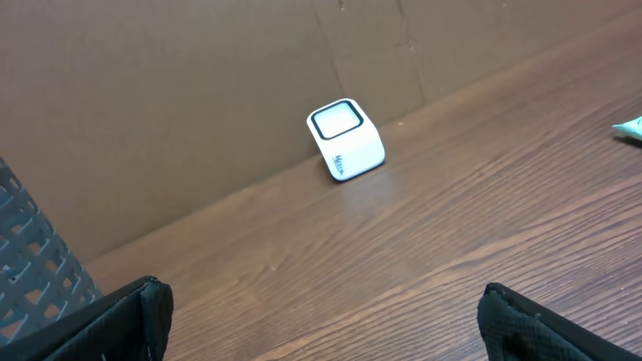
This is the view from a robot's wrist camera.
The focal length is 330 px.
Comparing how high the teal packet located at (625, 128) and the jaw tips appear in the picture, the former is higher.
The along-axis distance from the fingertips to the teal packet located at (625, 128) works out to 26.1cm.
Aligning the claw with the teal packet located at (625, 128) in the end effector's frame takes 32.0cm to the right and 2.8cm down.
